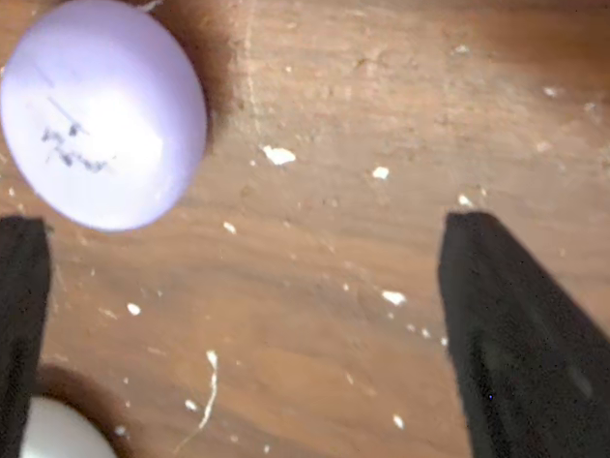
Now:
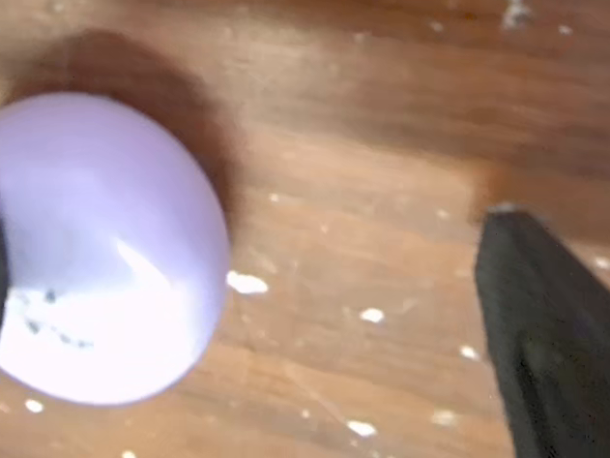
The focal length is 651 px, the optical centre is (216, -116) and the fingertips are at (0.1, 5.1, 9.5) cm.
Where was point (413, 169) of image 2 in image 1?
[382, 26]
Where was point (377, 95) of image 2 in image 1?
out of view
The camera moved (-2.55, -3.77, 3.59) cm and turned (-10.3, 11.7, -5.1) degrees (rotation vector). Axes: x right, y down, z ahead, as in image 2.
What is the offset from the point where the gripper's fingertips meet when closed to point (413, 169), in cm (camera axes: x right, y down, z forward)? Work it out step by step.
In image 1: (382, 26)
Lens distortion: small
Corrected for the turn = (382, 26) rotated by (10.3, -11.7, 5.1) degrees = (236, -88)
Parallax in y = -88 - 169 = -257 px
Pixels from centre = -88 - (-116) = 28 px
Depth = (focal length * move down - pixels from centre * move ahead) / parallax = (651 * (-3.77) - 28 * 3.59) / (-257) = (-2454.27 - 100.52) / (-257) = -2554.79 / (-257) = 9.9 cm
Right of the camera: about 3.0 cm
Down from the camera: about 4.1 cm
Offset = (right, down, depth) - fingertips = (3.0, 4.1, 9.9) - (0.1, 5.1, 9.5) = (2.9, -1.0, 0.4) cm
Is that point where the fingertips would close? maybe
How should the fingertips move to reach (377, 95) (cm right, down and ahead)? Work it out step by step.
In image 1: out of view, so can't triangulate
Estimated depth: about 9.7 cm
Right of the camera: about 2.4 cm
Down from the camera: about 2.9 cm
Offset = (right, down, depth) - fingertips = (2.4, 2.9, 9.7) - (0.1, 5.1, 9.5) = (2.3, -2.2, 0.2) cm
Is that point where the fingertips would close? no
